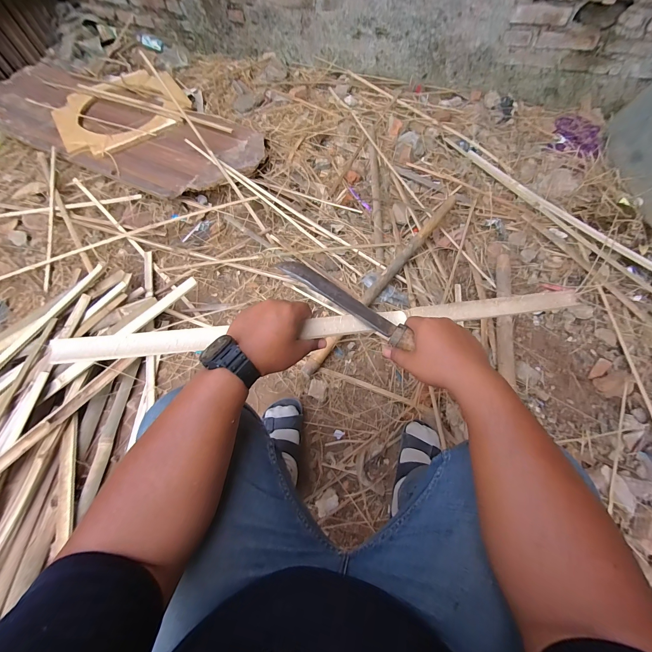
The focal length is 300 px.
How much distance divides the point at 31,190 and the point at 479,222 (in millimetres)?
1591

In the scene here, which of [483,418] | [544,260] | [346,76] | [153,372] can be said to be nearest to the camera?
[483,418]

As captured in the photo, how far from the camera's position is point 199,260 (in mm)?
992

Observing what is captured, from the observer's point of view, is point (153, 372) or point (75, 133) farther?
point (75, 133)

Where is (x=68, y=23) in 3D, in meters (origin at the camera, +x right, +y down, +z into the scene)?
(-1.184, -1.395, 1.381)

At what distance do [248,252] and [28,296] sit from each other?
28.10 inches

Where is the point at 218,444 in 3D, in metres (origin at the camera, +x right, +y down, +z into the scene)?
(-0.112, 0.123, 0.310)

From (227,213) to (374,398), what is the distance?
2.682 feet

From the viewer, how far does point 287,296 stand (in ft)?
3.13

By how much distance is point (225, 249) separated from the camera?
3.363 ft

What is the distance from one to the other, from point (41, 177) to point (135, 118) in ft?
1.35

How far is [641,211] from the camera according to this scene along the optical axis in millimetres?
991

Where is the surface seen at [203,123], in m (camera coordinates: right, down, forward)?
(-0.447, -0.739, 1.088)

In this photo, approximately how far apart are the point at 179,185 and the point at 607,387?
4.743ft

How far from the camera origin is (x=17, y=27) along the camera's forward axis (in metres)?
1.26

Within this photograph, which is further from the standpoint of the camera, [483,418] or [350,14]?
[350,14]

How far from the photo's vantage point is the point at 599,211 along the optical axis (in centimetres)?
99.7

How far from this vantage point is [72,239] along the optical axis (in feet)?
3.42

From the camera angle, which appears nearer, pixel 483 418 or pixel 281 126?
pixel 483 418

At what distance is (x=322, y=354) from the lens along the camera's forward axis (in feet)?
2.68

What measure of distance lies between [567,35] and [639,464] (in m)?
1.43

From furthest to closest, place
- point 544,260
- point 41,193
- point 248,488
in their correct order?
point 41,193, point 544,260, point 248,488

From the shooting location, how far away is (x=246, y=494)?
1.203ft
